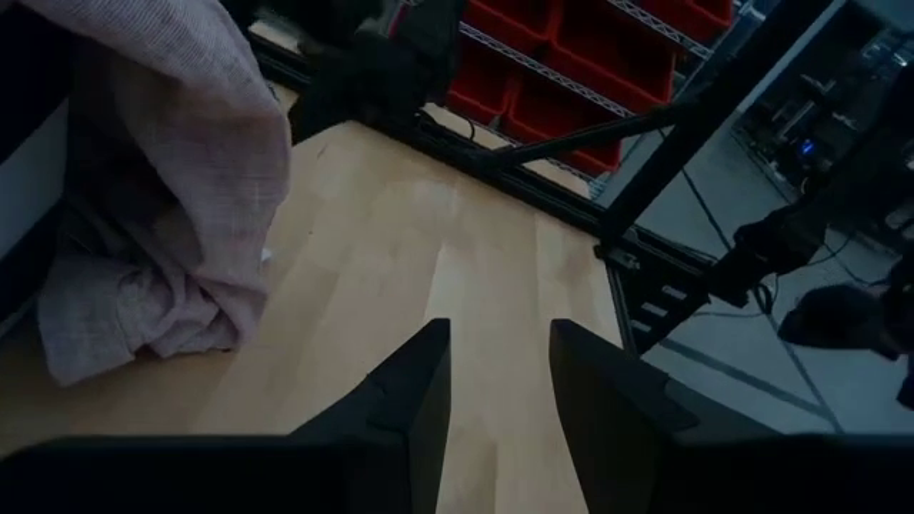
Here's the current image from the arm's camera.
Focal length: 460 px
Query: Need to know: does aligning with the pink garment near 176,304 require a leftward move of the jaws? True or false?
Result: True
Query: How far into the scene is the pink garment near 176,304, counting from the camera (cm)? Number only.
Result: 25.1
